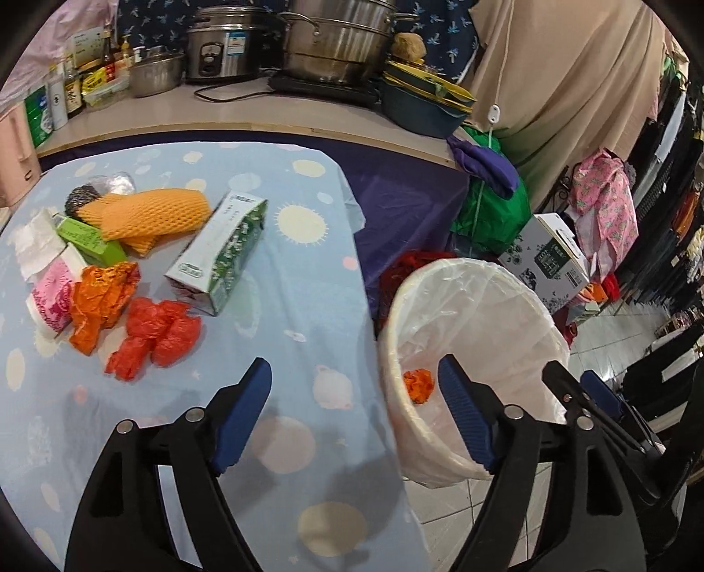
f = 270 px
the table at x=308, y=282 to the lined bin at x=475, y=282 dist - 0.208 m.
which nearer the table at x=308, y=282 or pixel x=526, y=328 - The table at x=308, y=282.
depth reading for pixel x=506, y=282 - 0.313 m.
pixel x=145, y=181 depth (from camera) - 0.287 m.
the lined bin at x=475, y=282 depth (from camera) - 0.322 m.
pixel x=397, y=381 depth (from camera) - 0.201 m.
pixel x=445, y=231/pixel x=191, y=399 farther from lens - Pixel x=445, y=231.
